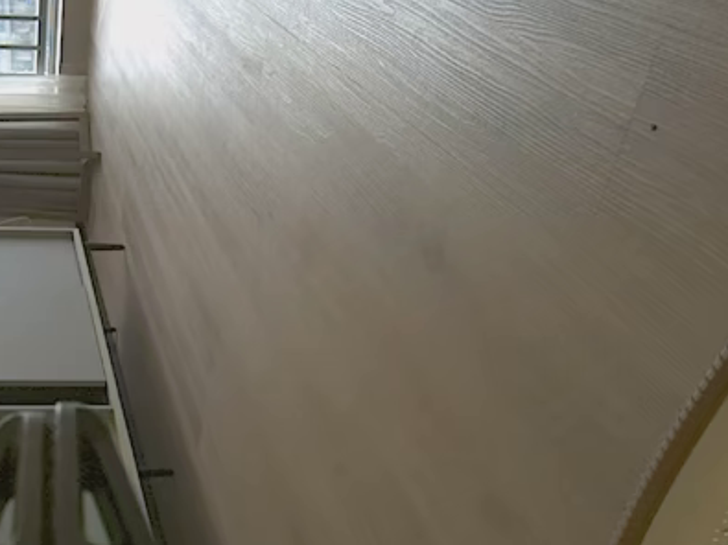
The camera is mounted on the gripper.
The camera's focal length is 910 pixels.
Question: Please compute the straight-line distance between the spot at (286, 249) and the spot at (566, 65).
(a) 0.71 meters
(b) 0.17 meters
(c) 0.35 meters
(d) 0.08 meters
Answer: (a)

Question: Check whether the distance from the camera to the spot at (52, 13) is below 1.7 meters.
(a) Yes
(b) No
Answer: (b)

Question: Out of the spot at (253, 284) and the spot at (566, 65), which is closer in?
(a) the spot at (253, 284)
(b) the spot at (566, 65)
Answer: (b)

Question: Is the spot at (551, 74) nearer to the camera than the spot at (286, 249), or the other way round?
(a) the spot at (551, 74)
(b) the spot at (286, 249)
Answer: (a)

Question: How far does the camera sit from the spot at (113, 80)?
(a) 8.03 meters
(b) 2.98 meters
(c) 1.81 meters
(d) 4.89 meters
Answer: (b)

Question: The spot at (227, 503) is how far from the camera?
(a) 1.82 meters
(b) 9.46 meters
(c) 3.15 meters
(d) 5.46 meters
Answer: (a)

Question: What is the direct line distance between the spot at (52, 13) and the spot at (551, 74)?
(a) 0.75 meters
(b) 1.49 meters
(c) 2.96 meters
(d) 0.38 meters
Answer: (c)

